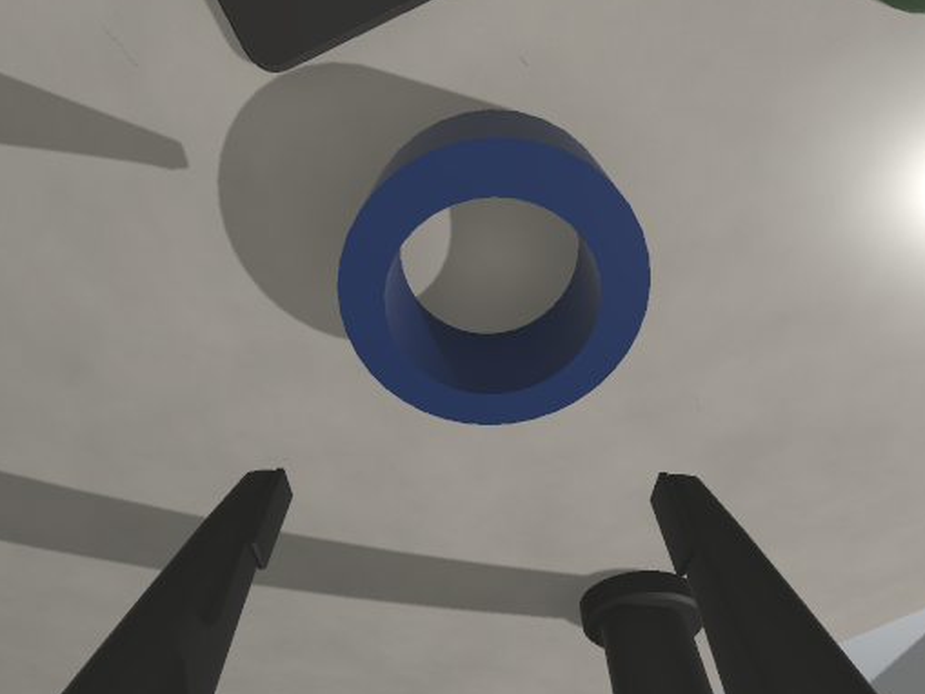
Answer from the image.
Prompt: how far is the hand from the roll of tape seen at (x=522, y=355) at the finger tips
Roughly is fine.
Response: 117 mm

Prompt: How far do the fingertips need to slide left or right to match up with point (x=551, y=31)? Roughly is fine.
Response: right 25 mm

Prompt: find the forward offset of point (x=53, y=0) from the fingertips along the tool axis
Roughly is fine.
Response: 133 mm

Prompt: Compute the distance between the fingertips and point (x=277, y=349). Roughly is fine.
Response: 172 mm

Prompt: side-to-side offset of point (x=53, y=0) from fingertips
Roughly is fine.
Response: left 138 mm

